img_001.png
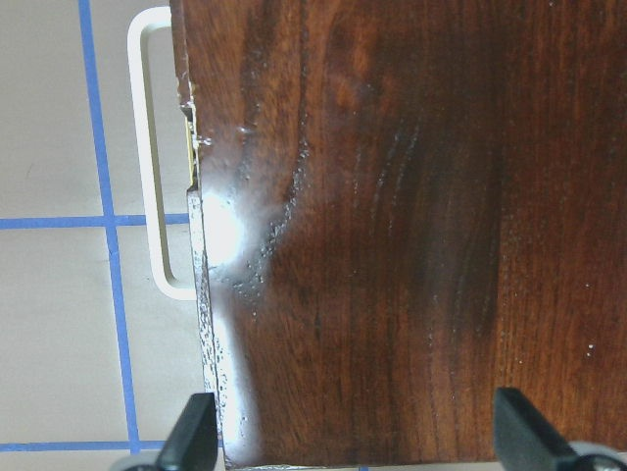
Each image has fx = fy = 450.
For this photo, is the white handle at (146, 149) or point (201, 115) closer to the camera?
point (201, 115)
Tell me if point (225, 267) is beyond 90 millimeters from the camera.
yes
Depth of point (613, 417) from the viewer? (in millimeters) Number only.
235
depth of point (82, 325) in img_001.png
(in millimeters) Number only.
451
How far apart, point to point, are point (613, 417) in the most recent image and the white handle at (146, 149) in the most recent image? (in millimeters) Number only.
294
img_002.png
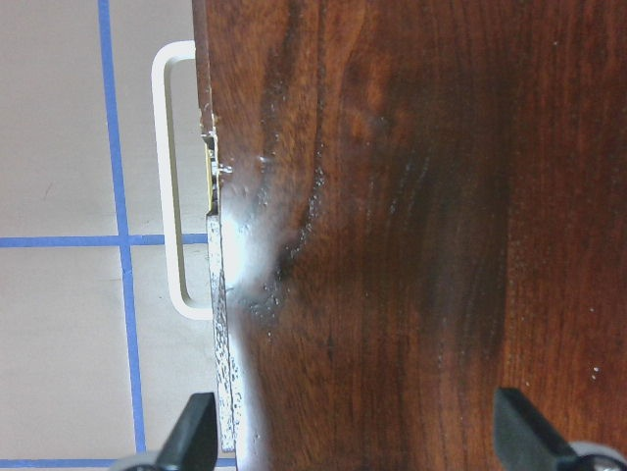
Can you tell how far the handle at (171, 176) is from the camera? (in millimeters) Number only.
279
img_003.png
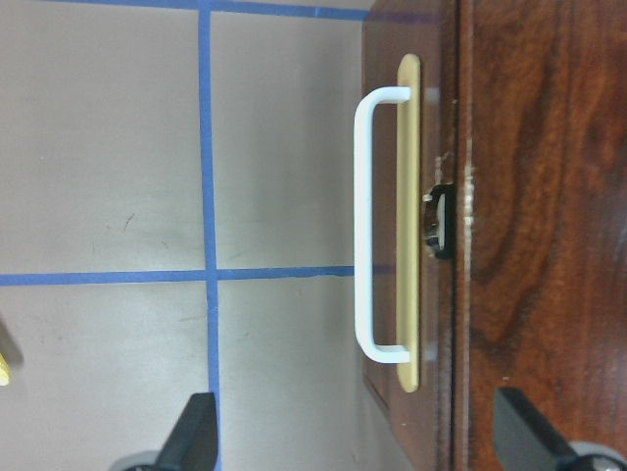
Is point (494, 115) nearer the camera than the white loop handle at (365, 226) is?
yes
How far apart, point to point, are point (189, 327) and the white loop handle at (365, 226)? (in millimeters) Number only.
225
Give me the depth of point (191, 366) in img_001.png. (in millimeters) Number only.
458
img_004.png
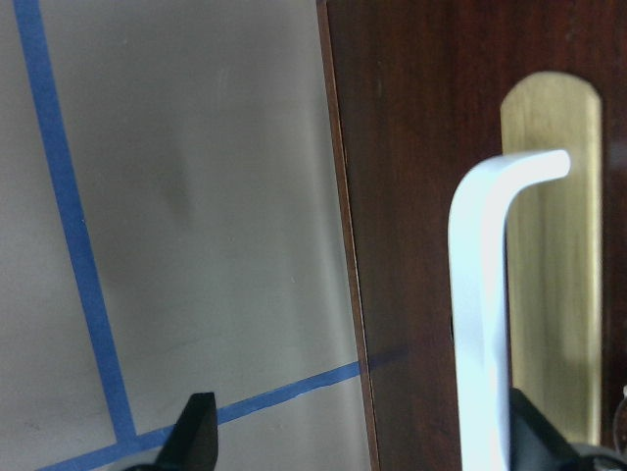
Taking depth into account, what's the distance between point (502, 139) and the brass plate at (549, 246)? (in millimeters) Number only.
34
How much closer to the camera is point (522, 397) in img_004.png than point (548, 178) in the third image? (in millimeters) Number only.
98
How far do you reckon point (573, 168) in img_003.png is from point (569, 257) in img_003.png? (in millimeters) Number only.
47
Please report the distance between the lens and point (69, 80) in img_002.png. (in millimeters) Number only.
422
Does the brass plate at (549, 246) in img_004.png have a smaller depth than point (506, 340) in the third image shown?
yes
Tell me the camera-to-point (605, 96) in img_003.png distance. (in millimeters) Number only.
235
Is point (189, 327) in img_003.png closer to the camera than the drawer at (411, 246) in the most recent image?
no
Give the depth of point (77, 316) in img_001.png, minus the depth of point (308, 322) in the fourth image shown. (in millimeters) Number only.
170
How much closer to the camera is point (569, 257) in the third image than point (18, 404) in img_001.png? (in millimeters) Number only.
226
